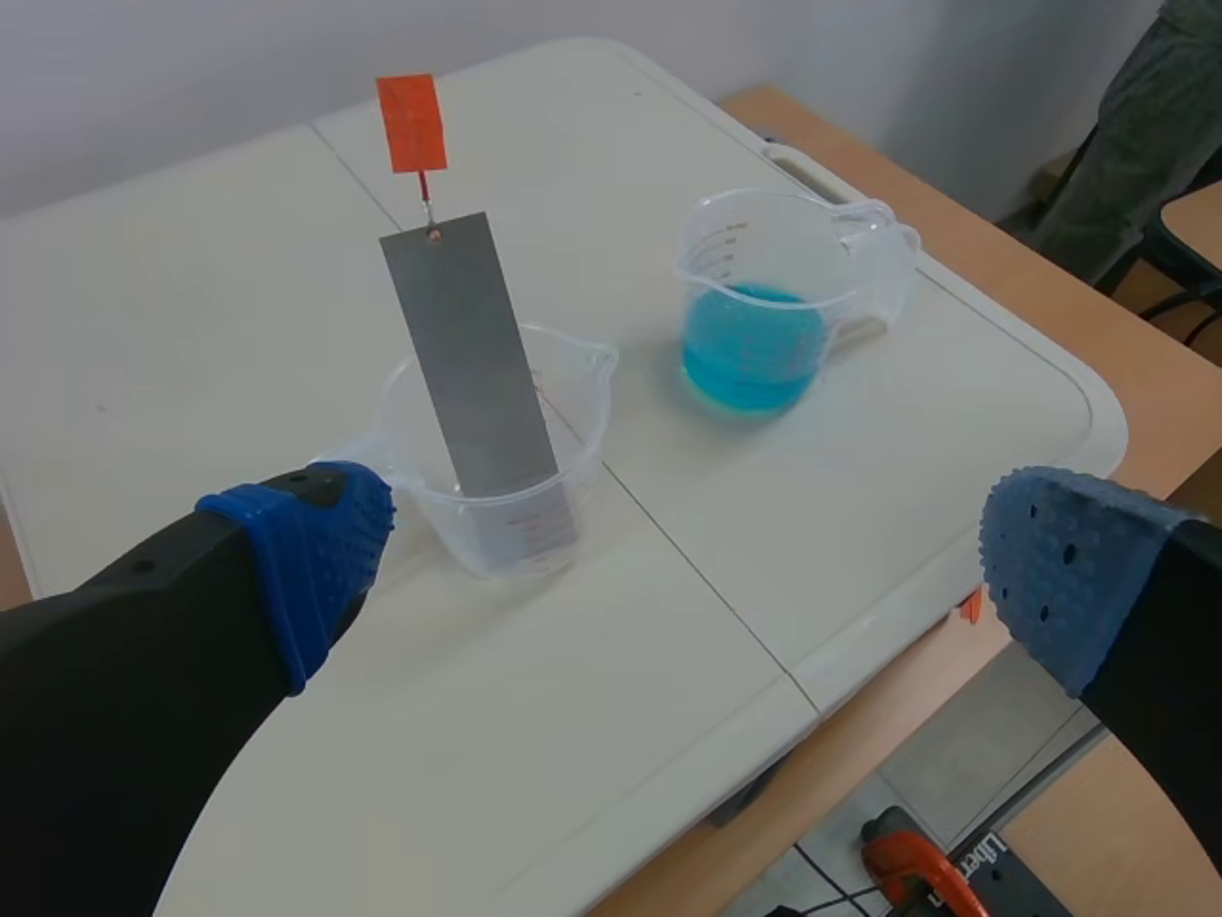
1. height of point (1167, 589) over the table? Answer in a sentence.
Measured up from the table, point (1167, 589) is at 24.8 centimeters.
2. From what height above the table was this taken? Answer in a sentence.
The camera is 31.8 centimeters above the table.
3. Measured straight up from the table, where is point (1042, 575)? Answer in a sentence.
Relative to the table, the height of point (1042, 575) is 23.4 centimeters.
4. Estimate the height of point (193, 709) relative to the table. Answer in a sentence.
Relative to the table, the height of point (193, 709) is 23.9 centimeters.
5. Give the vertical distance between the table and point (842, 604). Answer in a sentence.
Measured up from the table, point (842, 604) is at 0.0 centimeters.
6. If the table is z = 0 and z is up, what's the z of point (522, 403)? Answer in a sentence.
Point (522, 403) is 6.5 centimeters above the table.
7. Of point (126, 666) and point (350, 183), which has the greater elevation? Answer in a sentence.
Of point (126, 666) and point (350, 183), point (126, 666) is higher.
